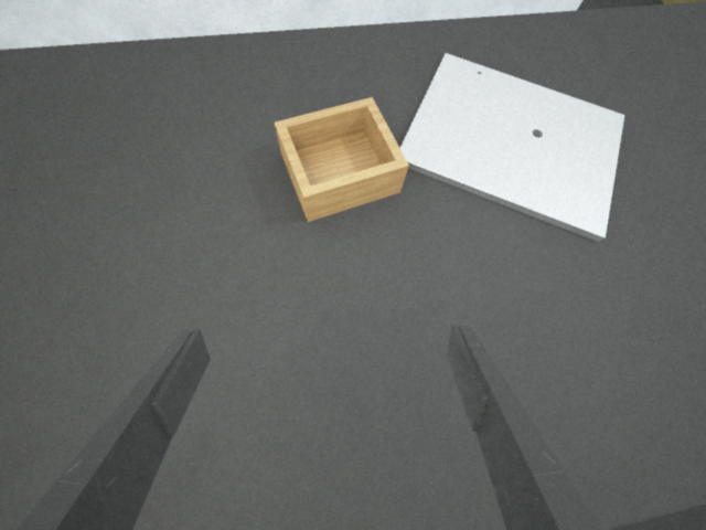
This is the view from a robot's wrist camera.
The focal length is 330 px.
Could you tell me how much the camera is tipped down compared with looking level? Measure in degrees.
69 degrees.
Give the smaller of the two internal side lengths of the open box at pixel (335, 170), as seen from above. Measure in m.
0.064 m.
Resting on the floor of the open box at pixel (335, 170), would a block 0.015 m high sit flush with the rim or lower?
Yes.
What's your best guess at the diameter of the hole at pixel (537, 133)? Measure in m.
0.011 m.
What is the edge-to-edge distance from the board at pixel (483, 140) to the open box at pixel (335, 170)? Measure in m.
0.009 m.
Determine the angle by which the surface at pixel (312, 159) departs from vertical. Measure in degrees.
90 degrees.
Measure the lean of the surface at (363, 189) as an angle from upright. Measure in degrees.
0 degrees.
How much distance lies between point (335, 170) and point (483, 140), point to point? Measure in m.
0.155 m.
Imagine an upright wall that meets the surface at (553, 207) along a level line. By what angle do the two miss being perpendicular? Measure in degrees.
0 degrees.
